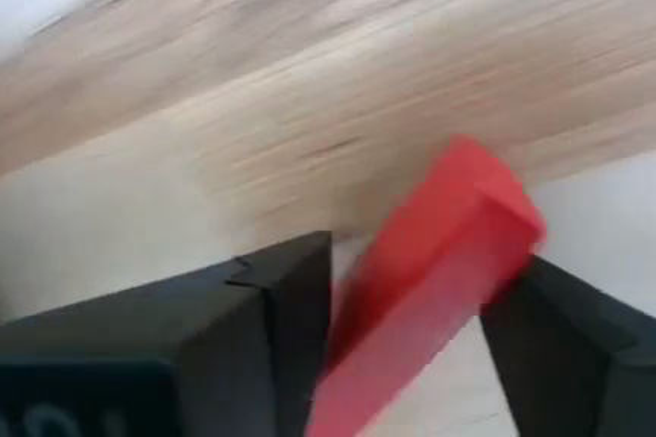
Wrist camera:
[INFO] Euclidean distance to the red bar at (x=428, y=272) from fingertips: 2.9 centimetres.
